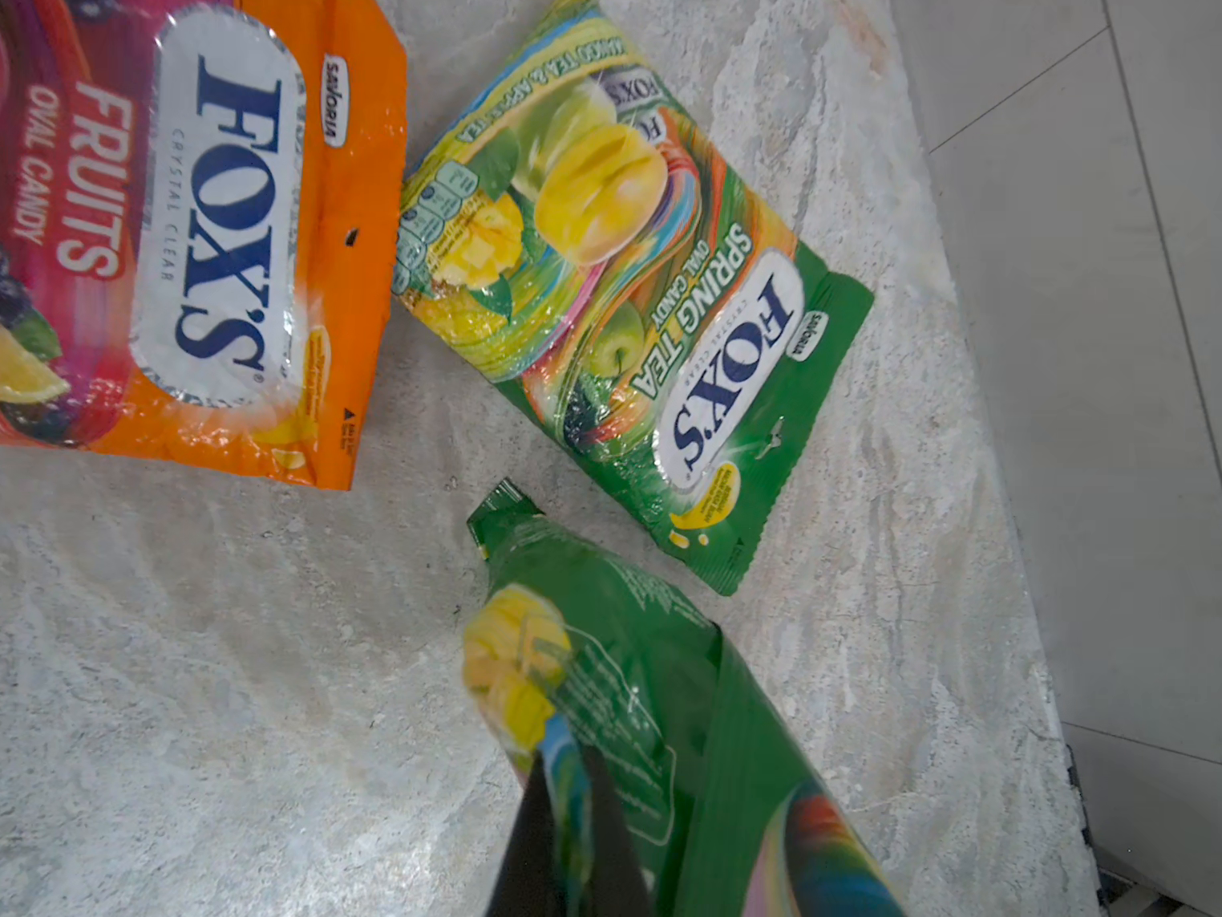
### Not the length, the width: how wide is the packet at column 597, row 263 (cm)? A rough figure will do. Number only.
11

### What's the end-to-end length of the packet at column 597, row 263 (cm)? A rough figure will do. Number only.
16

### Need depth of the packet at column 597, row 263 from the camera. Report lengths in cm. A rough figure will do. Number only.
17

